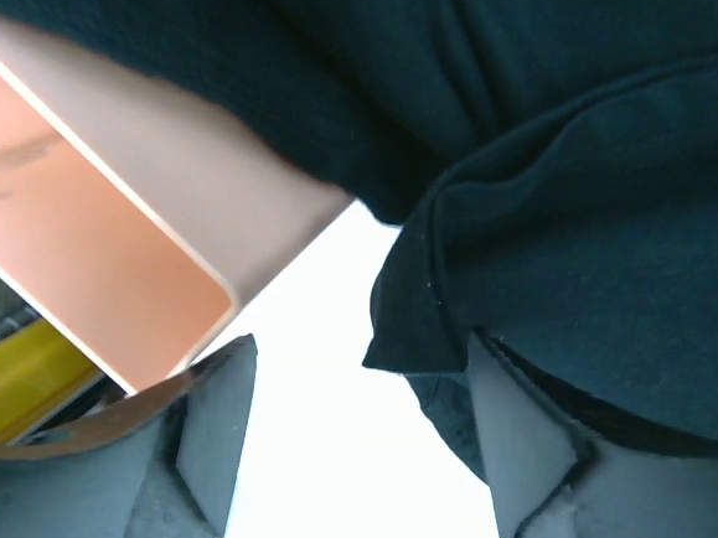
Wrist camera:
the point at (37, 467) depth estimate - 0.05 meters
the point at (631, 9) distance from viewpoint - 0.11 meters
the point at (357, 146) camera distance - 0.12 meters
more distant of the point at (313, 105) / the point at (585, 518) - The point at (313, 105)
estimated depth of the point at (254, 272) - 0.10 meters
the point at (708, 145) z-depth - 0.11 meters
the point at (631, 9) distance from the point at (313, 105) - 0.08 meters
